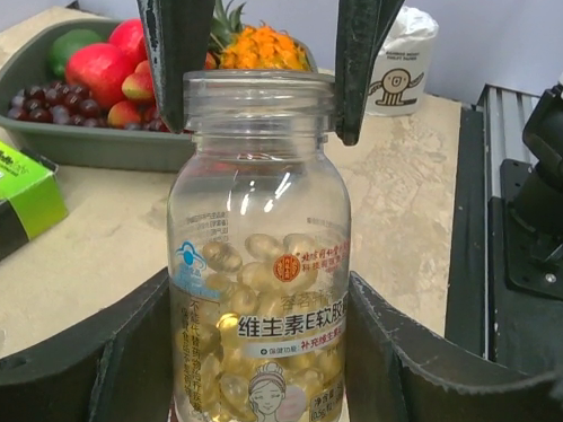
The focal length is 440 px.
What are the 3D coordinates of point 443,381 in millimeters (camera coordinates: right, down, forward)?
(22, 24, 60)

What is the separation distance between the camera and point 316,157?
4.30 inches

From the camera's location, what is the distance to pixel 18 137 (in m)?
0.436

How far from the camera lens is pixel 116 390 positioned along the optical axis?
0.281 ft

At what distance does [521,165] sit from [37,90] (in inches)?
22.07

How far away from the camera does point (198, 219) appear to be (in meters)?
0.105

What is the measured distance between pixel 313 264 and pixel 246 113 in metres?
0.039

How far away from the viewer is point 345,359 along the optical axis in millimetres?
122

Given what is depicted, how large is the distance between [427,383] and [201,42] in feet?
0.352

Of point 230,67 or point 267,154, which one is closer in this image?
point 267,154

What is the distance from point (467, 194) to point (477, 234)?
0.062m

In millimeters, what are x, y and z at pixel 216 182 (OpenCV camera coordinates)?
(-15, -7, 104)

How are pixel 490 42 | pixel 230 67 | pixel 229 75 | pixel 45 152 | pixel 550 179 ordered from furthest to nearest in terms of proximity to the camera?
1. pixel 490 42
2. pixel 230 67
3. pixel 45 152
4. pixel 550 179
5. pixel 229 75

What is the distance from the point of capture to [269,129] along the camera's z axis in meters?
0.100

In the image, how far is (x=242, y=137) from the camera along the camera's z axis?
0.331 ft

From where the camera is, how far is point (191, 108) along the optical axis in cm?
10.4

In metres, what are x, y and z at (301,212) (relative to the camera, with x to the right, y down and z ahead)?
(0.005, 0.000, 0.104)

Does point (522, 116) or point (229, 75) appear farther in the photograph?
point (522, 116)

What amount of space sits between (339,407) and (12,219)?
35.1 cm

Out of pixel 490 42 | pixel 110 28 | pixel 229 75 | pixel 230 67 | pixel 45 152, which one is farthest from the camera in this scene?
pixel 490 42

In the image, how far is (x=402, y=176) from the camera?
511mm

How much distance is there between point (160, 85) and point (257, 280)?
0.055 metres

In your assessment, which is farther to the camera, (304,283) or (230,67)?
(230,67)
